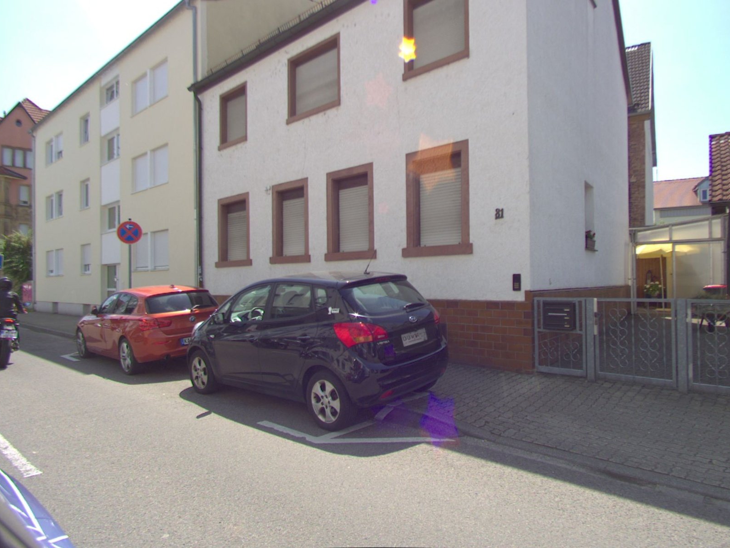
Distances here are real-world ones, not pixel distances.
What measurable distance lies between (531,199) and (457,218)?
1366 mm

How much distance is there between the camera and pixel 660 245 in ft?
46.0

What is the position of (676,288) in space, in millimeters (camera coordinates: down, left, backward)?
(422, -9569, -13620)

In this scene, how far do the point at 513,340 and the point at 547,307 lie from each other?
729 mm

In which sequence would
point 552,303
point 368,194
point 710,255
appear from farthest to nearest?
1. point 710,255
2. point 368,194
3. point 552,303

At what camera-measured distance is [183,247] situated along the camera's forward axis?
1427cm

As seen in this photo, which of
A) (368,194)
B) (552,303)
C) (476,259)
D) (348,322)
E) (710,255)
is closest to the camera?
(348,322)

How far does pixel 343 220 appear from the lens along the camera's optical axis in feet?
31.6

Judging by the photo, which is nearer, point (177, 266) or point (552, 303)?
point (552, 303)

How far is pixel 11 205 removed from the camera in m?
41.2

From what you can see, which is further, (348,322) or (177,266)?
(177,266)

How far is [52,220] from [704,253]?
2770 cm

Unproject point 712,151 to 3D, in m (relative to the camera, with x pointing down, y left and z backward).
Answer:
(-3.29, -9.60, -12.17)

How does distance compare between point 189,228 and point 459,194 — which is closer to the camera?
point 459,194

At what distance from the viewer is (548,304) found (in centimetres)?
649

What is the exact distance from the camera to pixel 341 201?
380 inches

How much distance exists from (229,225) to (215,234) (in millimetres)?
468

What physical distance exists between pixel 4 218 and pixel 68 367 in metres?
41.4

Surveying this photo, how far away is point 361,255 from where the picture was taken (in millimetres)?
9023

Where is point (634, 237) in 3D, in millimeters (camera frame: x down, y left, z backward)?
(-1164, -8770, -14454)

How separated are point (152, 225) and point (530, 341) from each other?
1347 cm

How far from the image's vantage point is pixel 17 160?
41.7m

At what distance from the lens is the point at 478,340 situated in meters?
7.21
